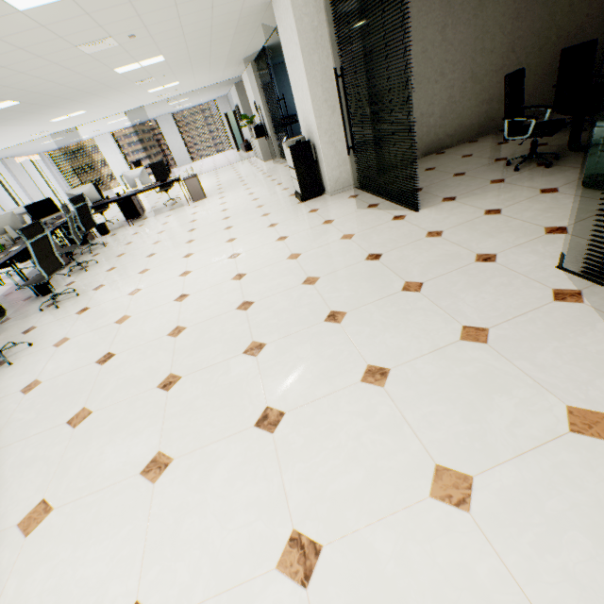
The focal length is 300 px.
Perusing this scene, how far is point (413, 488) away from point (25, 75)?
734cm

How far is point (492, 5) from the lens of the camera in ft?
17.2

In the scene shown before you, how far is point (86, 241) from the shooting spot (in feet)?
25.4

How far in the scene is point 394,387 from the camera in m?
1.90

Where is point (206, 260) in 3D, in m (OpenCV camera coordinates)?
(-1.47, -0.64, 4.63)

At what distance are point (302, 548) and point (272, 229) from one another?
14.2ft

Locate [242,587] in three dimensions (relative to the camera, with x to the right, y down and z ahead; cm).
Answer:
(-26, 122, 129)

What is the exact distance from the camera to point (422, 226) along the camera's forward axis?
3.65 meters

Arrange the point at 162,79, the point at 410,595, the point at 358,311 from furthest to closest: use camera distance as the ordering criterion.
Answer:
the point at 162,79 → the point at 358,311 → the point at 410,595

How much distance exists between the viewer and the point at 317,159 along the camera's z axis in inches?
221

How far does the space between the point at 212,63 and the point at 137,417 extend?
31.6 ft

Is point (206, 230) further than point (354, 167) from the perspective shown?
Yes

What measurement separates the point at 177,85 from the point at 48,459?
1155 cm

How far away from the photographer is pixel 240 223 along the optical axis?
5.78 meters

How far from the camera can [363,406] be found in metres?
1.85

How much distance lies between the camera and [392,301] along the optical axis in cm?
261

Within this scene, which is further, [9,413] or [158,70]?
[158,70]

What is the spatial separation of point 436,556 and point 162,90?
1285 centimetres

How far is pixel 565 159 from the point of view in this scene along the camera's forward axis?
4176mm

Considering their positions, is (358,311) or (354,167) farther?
(354,167)

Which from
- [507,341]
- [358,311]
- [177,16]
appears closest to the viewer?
[507,341]

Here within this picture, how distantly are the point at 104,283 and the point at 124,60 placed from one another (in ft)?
13.7

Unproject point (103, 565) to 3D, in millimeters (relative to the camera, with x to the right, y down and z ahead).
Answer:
(-987, 1311, 1501)
